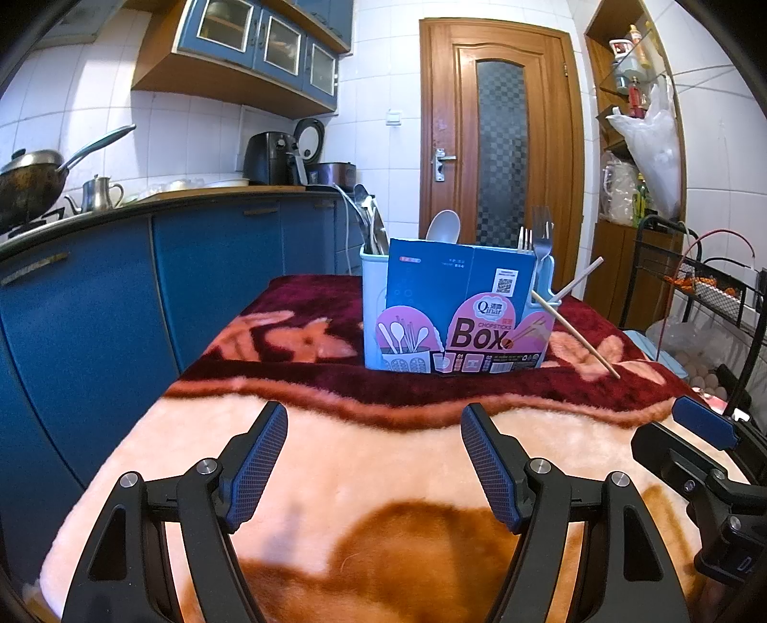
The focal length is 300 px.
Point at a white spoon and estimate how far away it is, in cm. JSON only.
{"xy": [444, 225], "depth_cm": 25.8}
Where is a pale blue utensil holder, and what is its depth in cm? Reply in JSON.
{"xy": [372, 307], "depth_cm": 25.0}
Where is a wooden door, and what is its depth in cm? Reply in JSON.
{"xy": [504, 144], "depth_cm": 118.3}
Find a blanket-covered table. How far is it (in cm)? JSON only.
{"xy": [384, 455], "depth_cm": 17.5}
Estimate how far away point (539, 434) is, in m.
0.183
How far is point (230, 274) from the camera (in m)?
0.725
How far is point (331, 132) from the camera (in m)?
1.437
